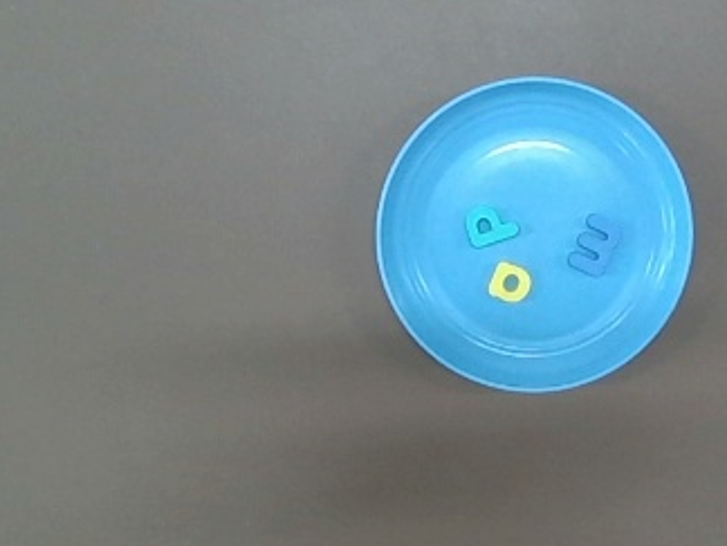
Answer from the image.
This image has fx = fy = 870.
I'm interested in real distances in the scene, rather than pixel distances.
Point [142, 205] and point [519, 239] are 24.3 cm apart.
From where the picture was taken, point [521, 246] is about 55.0 cm away.
The depth of point [416, 165] is 53.9 cm.
The real-world distance between point [521, 246] and point [710, 66] is approximately 16.6 cm.
Point [120, 360] sits 60.1 cm from the camera.
Seen from the camera, point [519, 239] lies at a depth of 55.0 cm.
The estimated distance from point [416, 165] to point [555, 293] is 12.1 cm.
